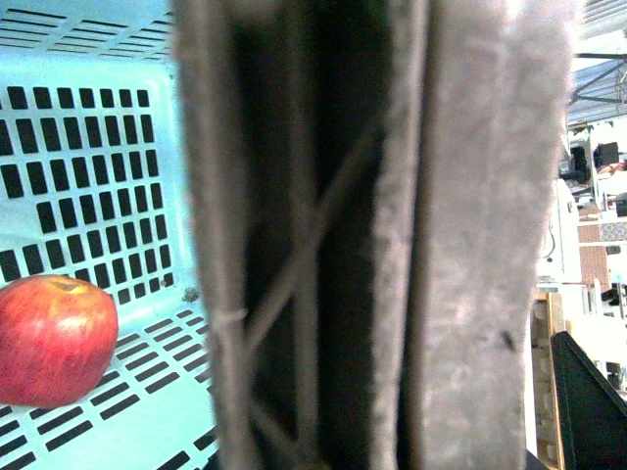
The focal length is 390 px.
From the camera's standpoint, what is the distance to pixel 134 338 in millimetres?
316

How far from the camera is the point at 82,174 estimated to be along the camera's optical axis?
0.897 feet

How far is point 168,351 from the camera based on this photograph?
306 mm

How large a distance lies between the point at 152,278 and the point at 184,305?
0.127ft

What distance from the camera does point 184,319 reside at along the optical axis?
0.345m

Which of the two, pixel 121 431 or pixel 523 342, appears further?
pixel 121 431

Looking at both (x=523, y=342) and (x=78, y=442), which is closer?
(x=523, y=342)

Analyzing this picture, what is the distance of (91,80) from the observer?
0.263 metres

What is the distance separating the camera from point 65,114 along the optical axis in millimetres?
256

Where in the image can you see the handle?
[392,246]

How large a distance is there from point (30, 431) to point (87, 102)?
21.2 centimetres

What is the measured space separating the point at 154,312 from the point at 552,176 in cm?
32.7

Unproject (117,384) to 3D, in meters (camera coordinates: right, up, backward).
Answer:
(-0.138, -0.102, -0.273)

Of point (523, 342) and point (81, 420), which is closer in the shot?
point (523, 342)

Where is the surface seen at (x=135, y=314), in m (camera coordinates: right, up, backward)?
(-0.148, -0.063, -0.326)

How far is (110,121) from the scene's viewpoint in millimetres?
279

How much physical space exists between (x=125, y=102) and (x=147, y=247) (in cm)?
11.5

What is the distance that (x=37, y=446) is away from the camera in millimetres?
226
